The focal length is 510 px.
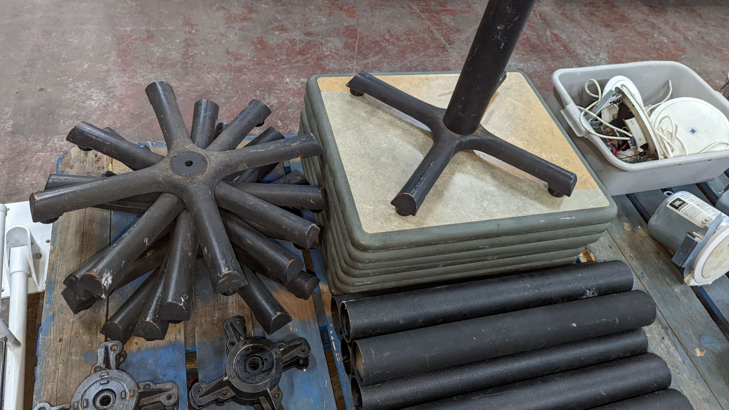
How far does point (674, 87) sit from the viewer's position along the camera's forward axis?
213 centimetres

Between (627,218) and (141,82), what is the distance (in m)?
2.15

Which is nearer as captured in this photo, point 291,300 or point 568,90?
point 291,300

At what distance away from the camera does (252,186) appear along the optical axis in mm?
1372

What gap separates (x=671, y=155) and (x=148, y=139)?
2.03 meters

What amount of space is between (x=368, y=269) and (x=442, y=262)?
0.21 metres

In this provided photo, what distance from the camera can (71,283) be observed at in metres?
1.14

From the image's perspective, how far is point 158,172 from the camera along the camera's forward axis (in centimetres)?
125

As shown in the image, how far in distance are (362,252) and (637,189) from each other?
4.01 feet

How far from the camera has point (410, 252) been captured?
1310mm

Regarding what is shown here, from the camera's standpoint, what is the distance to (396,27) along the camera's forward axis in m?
2.92

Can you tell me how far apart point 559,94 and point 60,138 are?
6.60ft

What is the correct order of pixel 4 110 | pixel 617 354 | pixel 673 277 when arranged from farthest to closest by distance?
1. pixel 4 110
2. pixel 673 277
3. pixel 617 354

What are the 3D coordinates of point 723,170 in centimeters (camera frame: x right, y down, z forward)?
(138, -13, 195)

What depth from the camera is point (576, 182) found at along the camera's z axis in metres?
1.51

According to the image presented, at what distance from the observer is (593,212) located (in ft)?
4.75

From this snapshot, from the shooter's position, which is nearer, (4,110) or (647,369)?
(647,369)

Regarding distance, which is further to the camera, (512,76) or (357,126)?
(512,76)

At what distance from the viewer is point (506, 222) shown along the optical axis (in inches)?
53.6

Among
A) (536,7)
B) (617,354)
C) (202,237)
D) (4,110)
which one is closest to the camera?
(202,237)

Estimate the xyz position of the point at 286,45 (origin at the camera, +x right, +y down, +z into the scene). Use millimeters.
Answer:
(-408, -836, 2664)

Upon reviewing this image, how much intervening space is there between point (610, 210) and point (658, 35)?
2.39 meters

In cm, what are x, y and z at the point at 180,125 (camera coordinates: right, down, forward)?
(-51, -22, 140)
